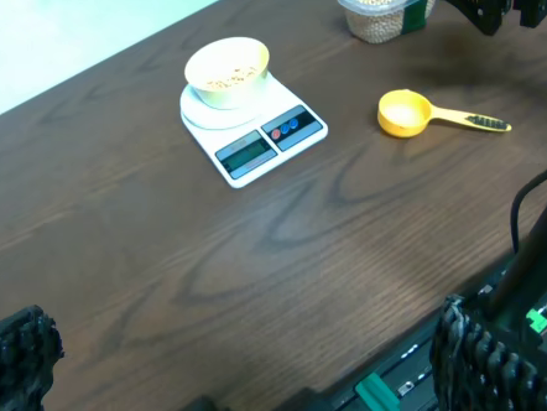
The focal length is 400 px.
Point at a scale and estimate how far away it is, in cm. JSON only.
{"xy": [250, 136], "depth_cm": 54.4}
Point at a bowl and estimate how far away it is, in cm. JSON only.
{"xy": [234, 57], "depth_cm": 59.4}
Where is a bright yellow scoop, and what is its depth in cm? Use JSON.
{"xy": [407, 109], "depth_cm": 51.7}
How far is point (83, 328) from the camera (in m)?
0.446
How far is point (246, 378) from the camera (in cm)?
37.6
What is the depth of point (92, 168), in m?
0.609
